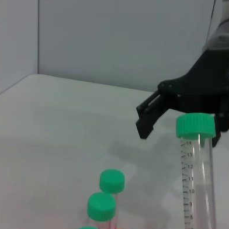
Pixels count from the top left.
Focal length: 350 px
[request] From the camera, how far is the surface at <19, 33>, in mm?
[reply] 731 mm
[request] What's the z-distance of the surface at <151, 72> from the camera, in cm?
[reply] 81.7 cm
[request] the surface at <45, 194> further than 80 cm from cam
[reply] No
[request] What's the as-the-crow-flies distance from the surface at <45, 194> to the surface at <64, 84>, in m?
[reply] 0.402 m
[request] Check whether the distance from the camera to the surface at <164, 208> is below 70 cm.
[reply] Yes
